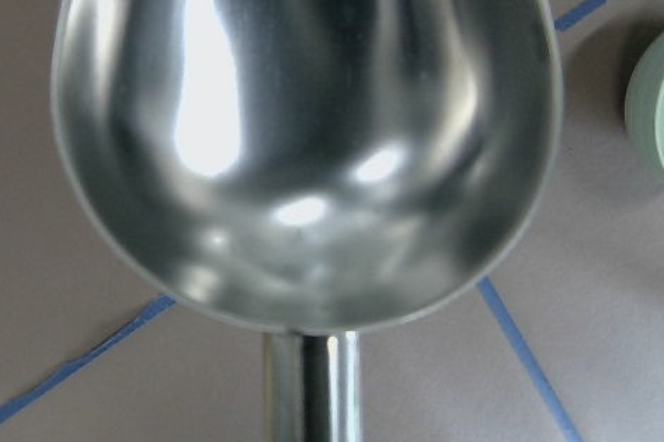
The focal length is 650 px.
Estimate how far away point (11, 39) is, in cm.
36.1
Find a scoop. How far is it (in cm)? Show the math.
Pixel: (306, 72)
Edge pixels: (62, 157), (549, 157)
Apparent size = 549 - 62 = 487 px
Physical size ≈ 10.3 cm
Depth = focal length * physical size / apparent size = 650 * 10.3 / 487 = 13.7 cm
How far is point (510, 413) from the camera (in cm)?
48.6
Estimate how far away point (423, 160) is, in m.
0.136
